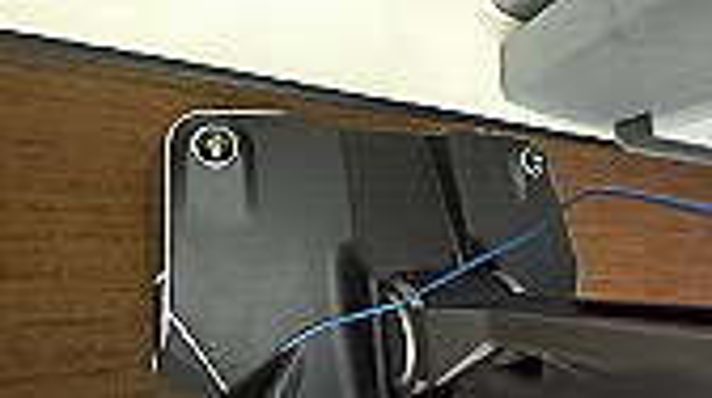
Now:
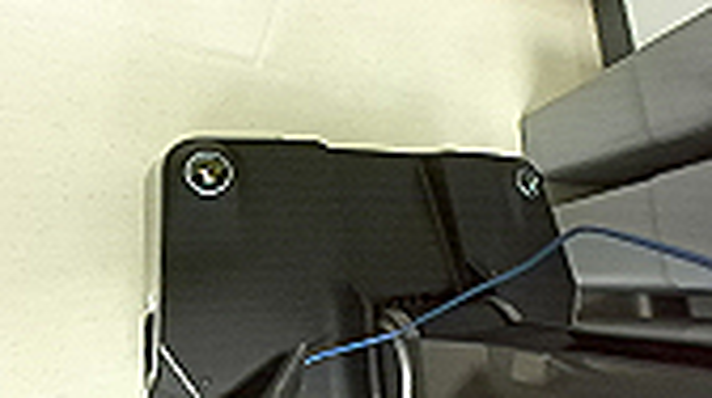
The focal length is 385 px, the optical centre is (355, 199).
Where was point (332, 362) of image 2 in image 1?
[335, 332]
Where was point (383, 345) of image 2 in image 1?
[387, 315]
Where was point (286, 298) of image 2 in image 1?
[291, 271]
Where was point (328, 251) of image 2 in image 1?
[333, 226]
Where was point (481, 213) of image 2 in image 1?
[485, 192]
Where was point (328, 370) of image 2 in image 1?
[331, 340]
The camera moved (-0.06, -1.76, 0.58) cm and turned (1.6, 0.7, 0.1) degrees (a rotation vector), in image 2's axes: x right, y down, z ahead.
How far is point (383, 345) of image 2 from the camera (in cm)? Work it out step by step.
Same point in image 1: (387, 315)
Lens distortion: small
Without the rotation = (387, 315) rotated by (-1.6, -0.7, -0.1) degrees = (383, 327)
Disparity in y = 327 - 345 = -18 px
Pixels from centre = 327 - 199 = 128 px
Depth = (focal length × move down - pixels from centre × move ahead) / disparity = (385 × (-1.76) - 128 × 0.58) / (-18) = (-677.6 - 74.24) / (-18) = -751.84 / (-18) = 41.8 cm
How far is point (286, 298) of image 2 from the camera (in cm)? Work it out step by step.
Same point in image 1: (291, 271)
Lens distortion: small
Without the rotation = (291, 271) rotated by (-1.6, -0.7, -0.1) degrees = (286, 282)
Disparity in y = 282 - 298 = -16 px
Pixels from centre = 282 - 199 = 83 px
Depth = (focal length × move down - pixels from centre × move ahead) / disparity = (385 × (-1.76) - 83 × 0.58) / (-16) = (-677.6 - 48.14) / (-16) = -725.74 / (-16) = 45.4 cm
